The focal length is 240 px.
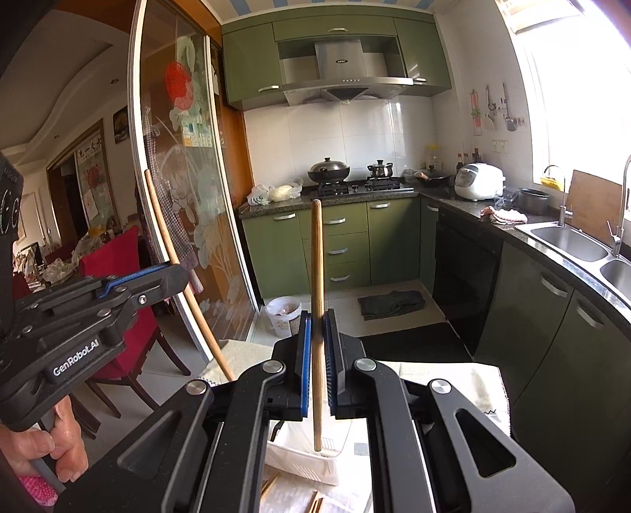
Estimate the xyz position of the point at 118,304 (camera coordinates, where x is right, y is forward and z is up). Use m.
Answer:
(-0.093, 0.088, -0.021)

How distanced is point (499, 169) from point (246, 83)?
5.861ft

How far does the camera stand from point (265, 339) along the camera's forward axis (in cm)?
156.0

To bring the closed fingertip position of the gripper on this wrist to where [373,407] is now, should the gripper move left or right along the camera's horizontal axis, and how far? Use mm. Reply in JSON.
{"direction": "right", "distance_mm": 18}

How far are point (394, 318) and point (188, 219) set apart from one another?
1394 millimetres

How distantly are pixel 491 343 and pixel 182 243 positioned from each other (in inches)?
57.00

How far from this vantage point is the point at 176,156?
88.8cm

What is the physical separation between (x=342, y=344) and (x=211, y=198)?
1353 millimetres

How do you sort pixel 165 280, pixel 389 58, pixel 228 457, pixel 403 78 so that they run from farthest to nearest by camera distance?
pixel 389 58, pixel 403 78, pixel 165 280, pixel 228 457

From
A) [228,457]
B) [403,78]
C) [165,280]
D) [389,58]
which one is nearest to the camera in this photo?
[228,457]

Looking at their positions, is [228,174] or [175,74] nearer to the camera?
[175,74]

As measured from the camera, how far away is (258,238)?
1675mm

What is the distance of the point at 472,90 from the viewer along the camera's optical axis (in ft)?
3.819

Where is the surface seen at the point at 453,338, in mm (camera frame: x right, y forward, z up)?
(854, 1247, -472)

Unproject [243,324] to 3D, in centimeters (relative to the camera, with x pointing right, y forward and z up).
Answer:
(-45.6, 150.0, -41.2)

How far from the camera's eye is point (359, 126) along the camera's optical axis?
1.826m

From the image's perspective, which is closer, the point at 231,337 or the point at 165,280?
the point at 165,280

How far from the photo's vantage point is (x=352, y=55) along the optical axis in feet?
4.354

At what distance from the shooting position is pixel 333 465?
16.0 centimetres

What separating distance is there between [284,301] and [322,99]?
5.410ft

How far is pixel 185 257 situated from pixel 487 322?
1.389 meters

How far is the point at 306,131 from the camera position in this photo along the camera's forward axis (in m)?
1.857

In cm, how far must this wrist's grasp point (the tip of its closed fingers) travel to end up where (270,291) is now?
179.7

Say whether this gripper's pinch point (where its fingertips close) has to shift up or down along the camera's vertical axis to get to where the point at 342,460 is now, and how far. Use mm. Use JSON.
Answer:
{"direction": "down", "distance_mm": 144}

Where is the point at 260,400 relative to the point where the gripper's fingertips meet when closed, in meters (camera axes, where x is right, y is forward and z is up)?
(-0.017, -0.065, -0.006)

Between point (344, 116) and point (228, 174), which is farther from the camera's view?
point (344, 116)

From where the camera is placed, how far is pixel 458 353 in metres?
1.126
